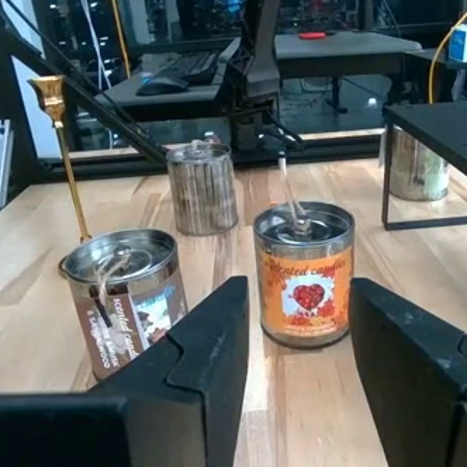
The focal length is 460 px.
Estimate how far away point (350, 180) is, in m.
0.68
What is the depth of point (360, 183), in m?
0.67
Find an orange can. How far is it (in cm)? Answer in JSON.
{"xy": [305, 245], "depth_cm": 31.2}
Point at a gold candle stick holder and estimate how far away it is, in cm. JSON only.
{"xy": [47, 86], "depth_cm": 40.5}
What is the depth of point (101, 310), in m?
0.28
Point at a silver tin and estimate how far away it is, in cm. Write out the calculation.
Location: (200, 163)
Endpoints: (197, 144), (209, 233)
Size in the image = sqrt((209 - 197)^2 + (233 - 144)^2) = 90 px
Actual size: about 10.6 cm
Distance = focal length * actual size / size in the image = 460 * 10.6 / 90 = 54.2 cm
